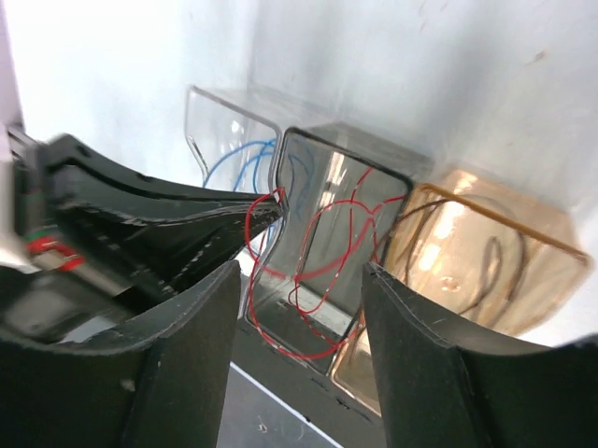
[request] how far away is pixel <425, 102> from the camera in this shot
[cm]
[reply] 22.6 centimetres or so.
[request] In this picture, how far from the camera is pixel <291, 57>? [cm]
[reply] It's about 26.3 centimetres away.
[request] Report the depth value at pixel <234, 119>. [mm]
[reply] Looks like 309 millimetres.
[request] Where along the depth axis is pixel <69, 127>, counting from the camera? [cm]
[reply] The camera is 45.2 centimetres from pixel <69, 127>.
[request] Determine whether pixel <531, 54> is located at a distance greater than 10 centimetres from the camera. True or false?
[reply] true
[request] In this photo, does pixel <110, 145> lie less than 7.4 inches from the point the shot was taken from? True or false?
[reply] false
